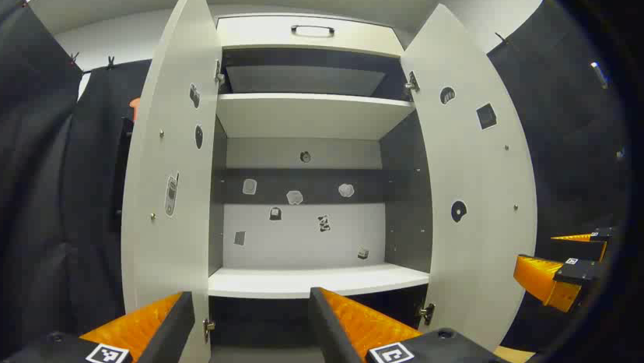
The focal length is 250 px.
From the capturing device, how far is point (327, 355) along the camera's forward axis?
0.10 meters

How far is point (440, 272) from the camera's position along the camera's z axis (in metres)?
0.45

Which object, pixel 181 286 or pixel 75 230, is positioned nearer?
pixel 181 286

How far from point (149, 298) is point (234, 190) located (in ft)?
1.97

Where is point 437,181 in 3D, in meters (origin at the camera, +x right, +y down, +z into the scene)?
(0.261, 0.000, 0.514)

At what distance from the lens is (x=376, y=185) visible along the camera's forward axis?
34.85 inches

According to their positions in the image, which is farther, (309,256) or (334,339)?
(309,256)

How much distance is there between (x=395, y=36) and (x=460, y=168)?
567 mm

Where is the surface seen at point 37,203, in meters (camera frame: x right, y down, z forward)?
(-1.068, 0.113, 0.474)

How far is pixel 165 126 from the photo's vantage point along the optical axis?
9.58 inches

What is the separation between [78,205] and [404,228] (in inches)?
48.60

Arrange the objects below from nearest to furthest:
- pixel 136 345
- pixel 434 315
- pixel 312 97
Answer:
pixel 136 345, pixel 434 315, pixel 312 97

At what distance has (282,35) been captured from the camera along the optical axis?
1.961 ft

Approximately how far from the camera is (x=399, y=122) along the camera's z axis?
0.72 m

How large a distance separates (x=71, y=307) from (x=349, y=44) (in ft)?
5.13

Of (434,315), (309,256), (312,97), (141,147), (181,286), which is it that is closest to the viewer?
(141,147)

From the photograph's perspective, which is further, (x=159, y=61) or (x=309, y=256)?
(x=309, y=256)

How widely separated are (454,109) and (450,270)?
0.34m

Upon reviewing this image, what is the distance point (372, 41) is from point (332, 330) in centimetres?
80.3

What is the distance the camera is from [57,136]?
0.59m

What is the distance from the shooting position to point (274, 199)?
0.79 m

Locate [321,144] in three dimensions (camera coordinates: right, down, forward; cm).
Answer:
(0.2, -14.3, 85.0)

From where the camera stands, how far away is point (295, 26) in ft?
1.99
